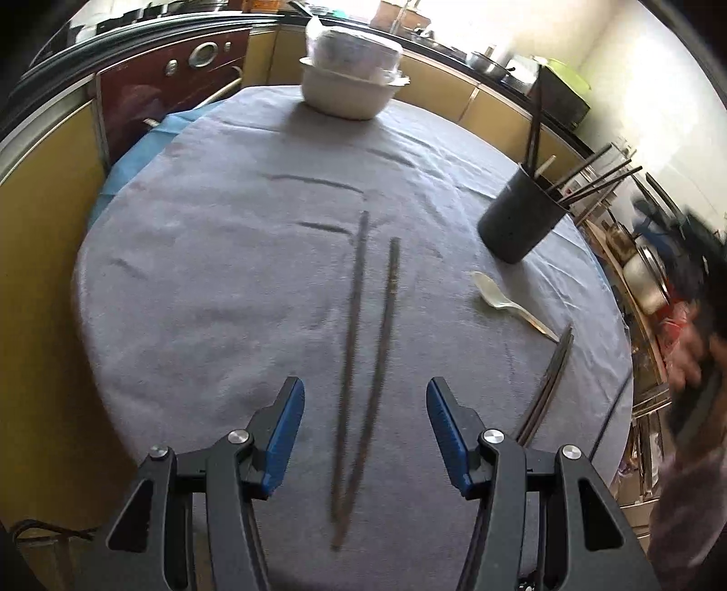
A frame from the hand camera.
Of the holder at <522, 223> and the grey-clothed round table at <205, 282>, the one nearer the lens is the grey-clothed round table.
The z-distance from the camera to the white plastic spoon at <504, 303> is 256mm.
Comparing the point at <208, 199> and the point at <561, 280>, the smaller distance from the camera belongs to the point at <208, 199>.
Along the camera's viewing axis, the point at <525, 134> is 995mm out.
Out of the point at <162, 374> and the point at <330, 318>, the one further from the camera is the point at <330, 318>.
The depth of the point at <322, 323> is 187mm.
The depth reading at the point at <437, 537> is 133mm.
